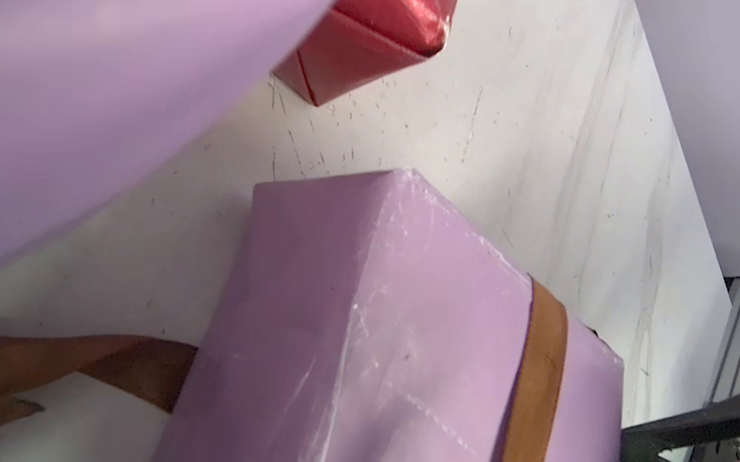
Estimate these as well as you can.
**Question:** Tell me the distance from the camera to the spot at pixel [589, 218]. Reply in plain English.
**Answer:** It's roughly 15 inches from the lens.

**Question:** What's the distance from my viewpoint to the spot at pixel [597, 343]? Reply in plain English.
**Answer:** Roughly 7 inches.

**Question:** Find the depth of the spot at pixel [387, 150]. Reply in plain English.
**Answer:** Maybe 9 inches.

